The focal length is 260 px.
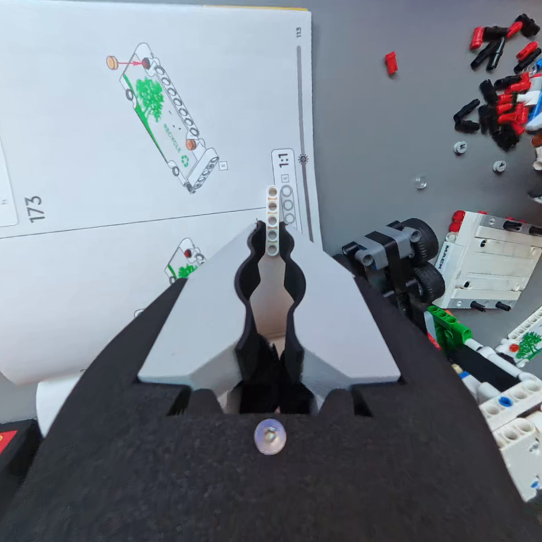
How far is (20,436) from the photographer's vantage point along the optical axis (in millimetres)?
164

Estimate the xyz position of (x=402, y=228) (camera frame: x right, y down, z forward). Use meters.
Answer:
(0.083, -0.028, 0.162)

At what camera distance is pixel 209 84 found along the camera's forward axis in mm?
129

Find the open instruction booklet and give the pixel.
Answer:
(98, 145)

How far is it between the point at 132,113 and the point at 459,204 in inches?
8.62

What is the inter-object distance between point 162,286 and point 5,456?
0.129m

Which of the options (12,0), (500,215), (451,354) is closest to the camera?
(12,0)

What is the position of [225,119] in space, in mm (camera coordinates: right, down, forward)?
(-24, -82, 135)

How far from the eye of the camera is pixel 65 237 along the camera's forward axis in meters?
0.128

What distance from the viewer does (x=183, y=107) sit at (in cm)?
12.9

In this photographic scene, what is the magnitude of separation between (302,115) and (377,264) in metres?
0.095

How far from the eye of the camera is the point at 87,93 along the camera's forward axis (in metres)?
0.119

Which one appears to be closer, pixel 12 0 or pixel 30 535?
pixel 30 535

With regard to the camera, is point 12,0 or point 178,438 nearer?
point 178,438

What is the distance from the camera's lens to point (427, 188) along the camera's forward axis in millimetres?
178

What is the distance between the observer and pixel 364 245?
0.514 feet

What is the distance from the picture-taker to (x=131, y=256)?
0.448 feet

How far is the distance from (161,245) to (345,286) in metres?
0.099
